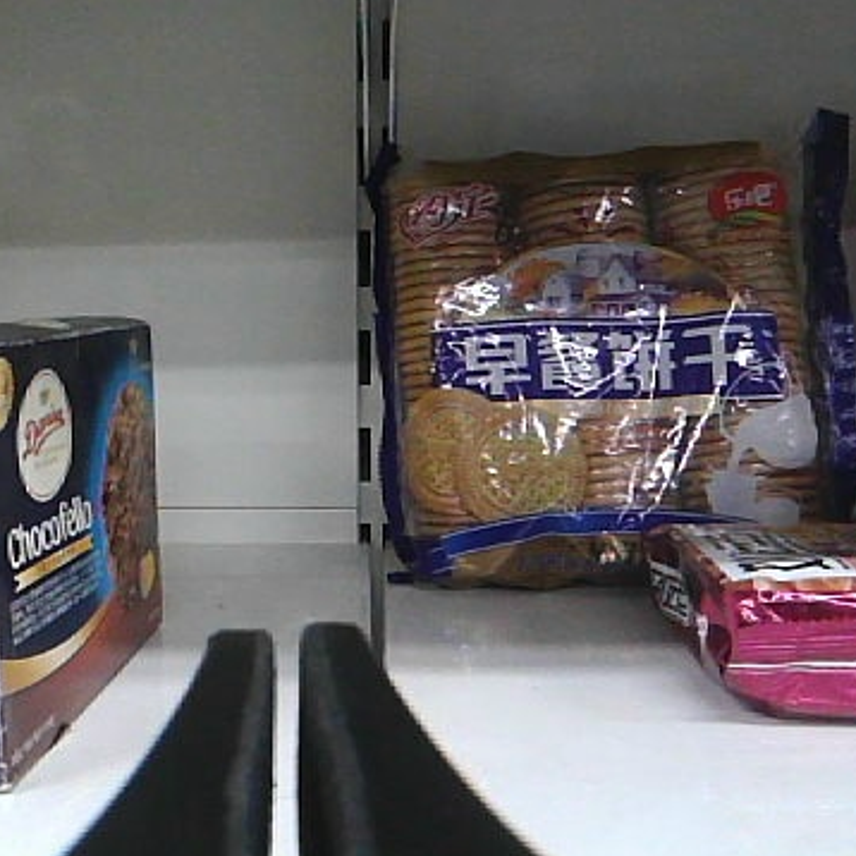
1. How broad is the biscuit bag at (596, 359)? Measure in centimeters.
17.3
